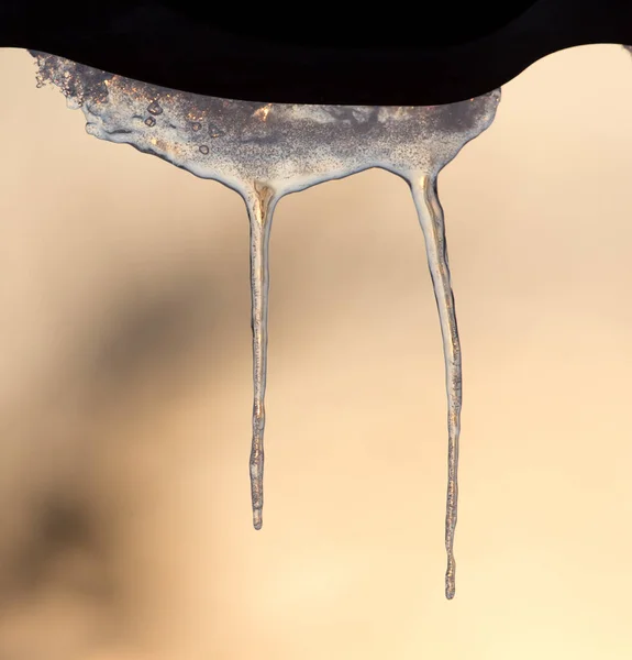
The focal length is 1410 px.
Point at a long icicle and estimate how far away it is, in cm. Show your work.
Pixel: (448, 344)
Opposite edges: (432, 176), (452, 595)
Span in the image = sqrt((452 - 432)**2 + (595 - 176)**2) = 419 px
Actual span ~ 14.3 cm
Depth = focal length * actual span / span in the image = 1410 * 14.3 / 419 = 48.1 cm
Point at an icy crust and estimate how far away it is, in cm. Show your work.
Pixel: (266, 131)
Opposite edges: (39, 81), (477, 134)
Span in the image = sqrt((477 - 39)**2 + (134 - 81)**2) = 441 px
Actual span ~ 15.0 cm
Depth = focal length * actual span / span in the image = 1410 * 15.0 / 441 = 48.0 cm
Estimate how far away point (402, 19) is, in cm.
35.5
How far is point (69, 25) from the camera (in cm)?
34.4
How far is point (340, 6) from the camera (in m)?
0.35
